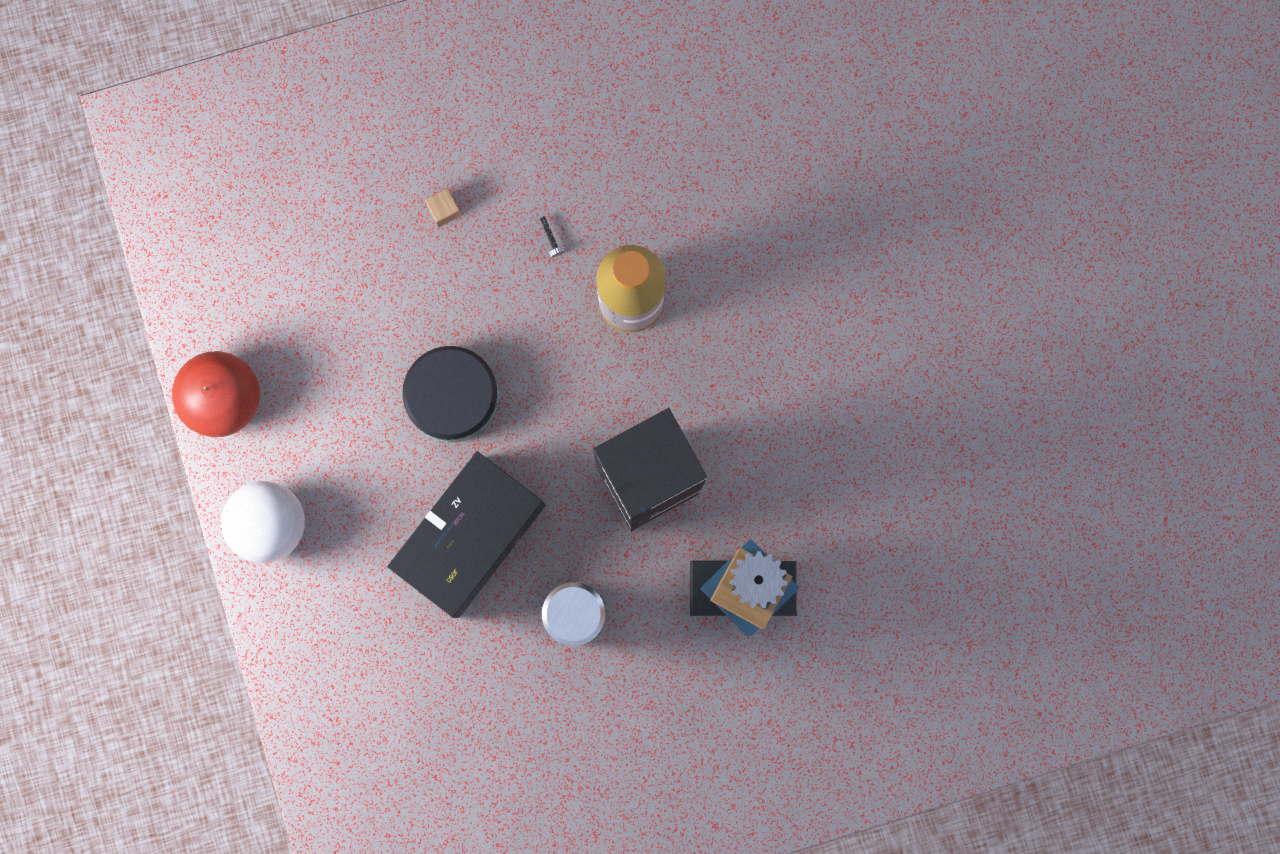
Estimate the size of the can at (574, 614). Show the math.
Real size: about 5.3 cm
Opposite edges: (542, 614), (606, 614)
Apparent size = 606 - 542 = 64 px
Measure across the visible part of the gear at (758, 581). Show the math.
Real size: about 4.2 cm
Opposite edges: (758, 551), (758, 603)
Apparent size = 603 - 551 = 52 px
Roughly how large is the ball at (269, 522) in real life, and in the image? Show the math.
Real size: about 7.1 cm
Opposite edges: (221, 522), (304, 522)
Apparent size = 304 - 221 = 83 px
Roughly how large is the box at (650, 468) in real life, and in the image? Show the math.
Real size: about 7.5 cm
Opposite edges: (609, 491), (690, 447)
Apparent size = sqrt((690 - 609)^2 + (491 - 447)^2) = 92 px
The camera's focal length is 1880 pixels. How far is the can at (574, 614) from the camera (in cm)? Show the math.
Distance = focal length * real size / apparent size = 1880 * 5.3 / 64 = 155.7 cm
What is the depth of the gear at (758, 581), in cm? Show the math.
Distance = focal length * real size / apparent size = 1880 * 4.2 / 52 = 151.8 cm
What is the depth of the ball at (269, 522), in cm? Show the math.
Distance = focal length * real size / apparent size = 1880 * 7.1 / 83 = 160.8 cm
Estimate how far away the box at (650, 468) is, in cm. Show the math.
Distance = focal length * real size / apparent size = 1880 * 7.5 / 92 = 153.3 cm
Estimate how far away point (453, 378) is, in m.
1.681
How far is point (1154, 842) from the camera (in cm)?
233.3
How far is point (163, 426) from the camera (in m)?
2.382
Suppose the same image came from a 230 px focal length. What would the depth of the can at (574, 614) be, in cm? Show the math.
Distance = focal length * real size / apparent size = 230 * 5.3 / 64 = 19.0 cm
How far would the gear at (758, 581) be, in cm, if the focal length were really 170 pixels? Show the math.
Distance = focal length * real size / apparent size = 170 * 4.2 / 52 = 13.7 cm
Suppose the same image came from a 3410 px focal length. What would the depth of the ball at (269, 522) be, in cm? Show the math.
Distance = focal length * real size / apparent size = 3410 * 7.1 / 83 = 291.7 cm
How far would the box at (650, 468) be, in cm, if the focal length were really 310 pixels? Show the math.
Distance = focal length * real size / apparent size = 310 * 7.5 / 92 = 25.3 cm
